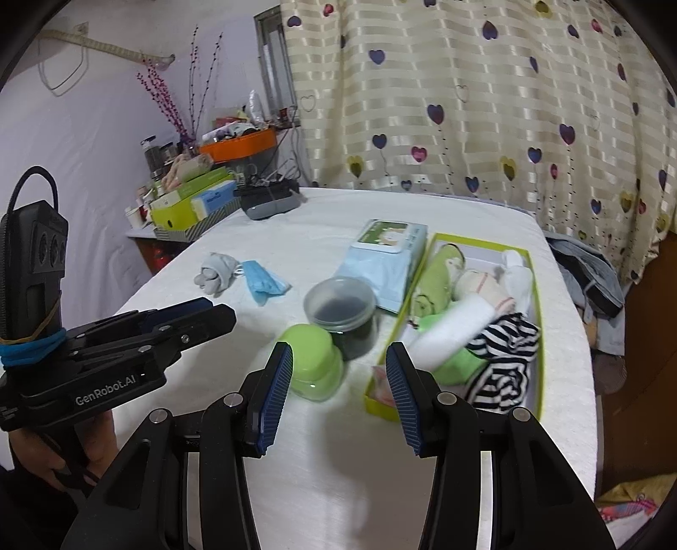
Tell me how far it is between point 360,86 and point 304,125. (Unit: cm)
20
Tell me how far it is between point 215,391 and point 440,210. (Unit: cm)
51
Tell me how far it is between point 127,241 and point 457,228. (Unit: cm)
133
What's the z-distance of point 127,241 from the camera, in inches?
37
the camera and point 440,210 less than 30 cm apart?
No
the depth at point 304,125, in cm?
66
